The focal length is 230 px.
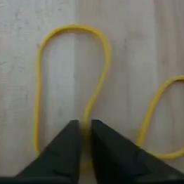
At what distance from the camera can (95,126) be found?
98mm

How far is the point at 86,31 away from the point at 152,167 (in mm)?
76

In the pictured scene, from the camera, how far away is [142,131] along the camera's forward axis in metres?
0.117

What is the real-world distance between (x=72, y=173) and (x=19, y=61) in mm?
67

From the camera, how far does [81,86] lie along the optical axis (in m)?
0.113

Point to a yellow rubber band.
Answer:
(74, 79)

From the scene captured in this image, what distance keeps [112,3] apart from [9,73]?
0.216 feet

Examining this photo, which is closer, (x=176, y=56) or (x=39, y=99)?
(x=39, y=99)

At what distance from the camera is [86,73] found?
4.50 inches

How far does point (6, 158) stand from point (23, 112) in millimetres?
22

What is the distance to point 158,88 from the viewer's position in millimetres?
123

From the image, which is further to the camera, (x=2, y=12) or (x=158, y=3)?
(x=158, y=3)

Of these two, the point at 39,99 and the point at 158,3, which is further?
the point at 158,3

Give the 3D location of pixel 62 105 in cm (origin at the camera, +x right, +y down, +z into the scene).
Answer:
(-1.5, 0.7, 11.0)

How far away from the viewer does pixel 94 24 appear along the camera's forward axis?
0.389 feet

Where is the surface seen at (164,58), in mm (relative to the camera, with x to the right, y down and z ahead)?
(38, -18, 126)

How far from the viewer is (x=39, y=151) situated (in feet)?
0.342

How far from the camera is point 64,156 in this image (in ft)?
0.225
